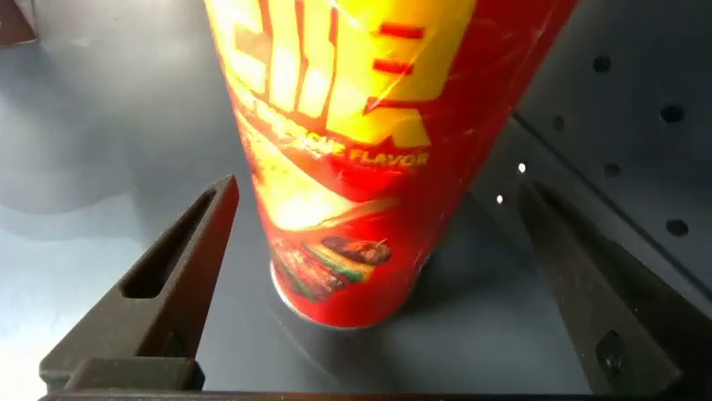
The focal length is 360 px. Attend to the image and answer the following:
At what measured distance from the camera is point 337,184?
75 millimetres

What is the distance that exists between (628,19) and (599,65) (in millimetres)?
14

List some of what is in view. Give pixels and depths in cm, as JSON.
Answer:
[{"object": "can", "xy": [356, 167], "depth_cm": 7.0}]

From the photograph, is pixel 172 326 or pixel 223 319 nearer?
pixel 172 326

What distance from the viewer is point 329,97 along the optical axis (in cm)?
6.0

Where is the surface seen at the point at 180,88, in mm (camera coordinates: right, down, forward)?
(-116, -74, 243)

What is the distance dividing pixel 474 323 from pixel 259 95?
152 mm

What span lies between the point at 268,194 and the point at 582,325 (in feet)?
0.273

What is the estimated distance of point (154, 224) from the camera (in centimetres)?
18.6

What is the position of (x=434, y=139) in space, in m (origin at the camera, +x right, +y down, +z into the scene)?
(0.015, -0.011, 0.067)

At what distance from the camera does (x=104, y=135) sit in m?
0.215

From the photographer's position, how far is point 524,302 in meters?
0.177

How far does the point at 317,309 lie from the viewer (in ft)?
0.450

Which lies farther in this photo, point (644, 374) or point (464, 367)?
point (464, 367)

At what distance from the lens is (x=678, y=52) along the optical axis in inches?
3.89

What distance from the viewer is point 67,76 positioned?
23.7 cm

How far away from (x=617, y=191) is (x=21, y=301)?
244 millimetres
